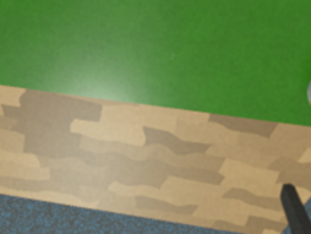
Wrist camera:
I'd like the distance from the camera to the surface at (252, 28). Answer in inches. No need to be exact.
15 in.

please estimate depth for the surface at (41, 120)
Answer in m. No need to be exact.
0.48 m.

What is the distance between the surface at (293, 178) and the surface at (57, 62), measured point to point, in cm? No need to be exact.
36 cm.

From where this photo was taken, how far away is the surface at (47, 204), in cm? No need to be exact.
167 cm.

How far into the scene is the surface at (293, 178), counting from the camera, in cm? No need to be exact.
54 cm.

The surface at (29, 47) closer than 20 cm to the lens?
Nope.

